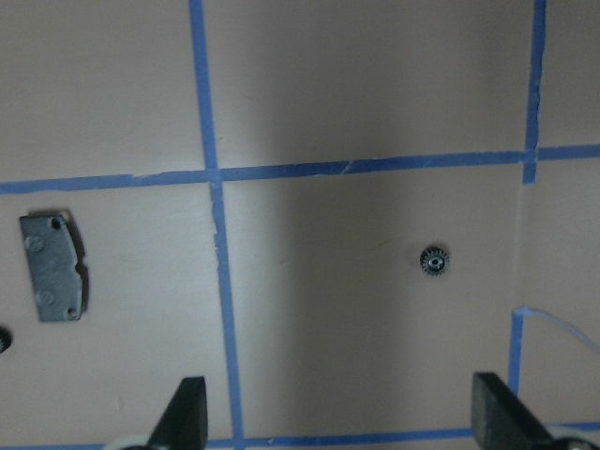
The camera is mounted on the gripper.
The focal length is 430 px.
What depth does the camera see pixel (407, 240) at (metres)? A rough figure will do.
0.35 metres
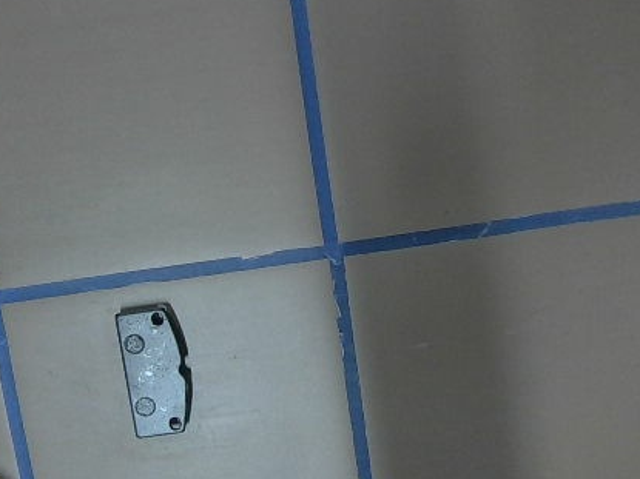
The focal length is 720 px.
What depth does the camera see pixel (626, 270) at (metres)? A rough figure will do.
0.49 metres
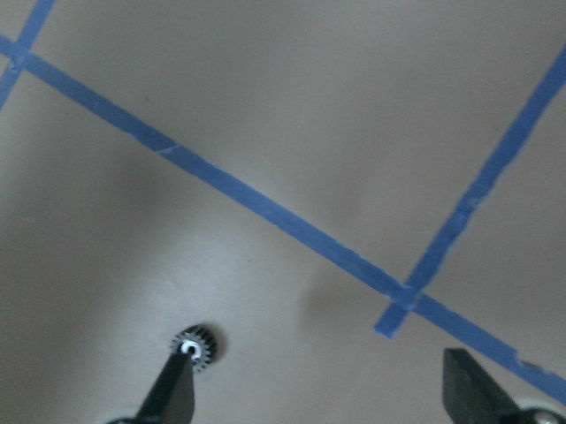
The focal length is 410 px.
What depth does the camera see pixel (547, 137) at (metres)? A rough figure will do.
0.18 metres
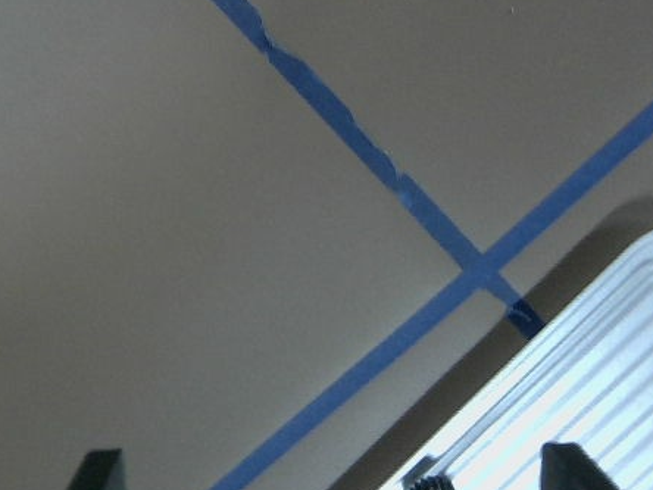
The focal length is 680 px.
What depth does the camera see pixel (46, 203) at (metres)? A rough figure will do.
0.27 metres
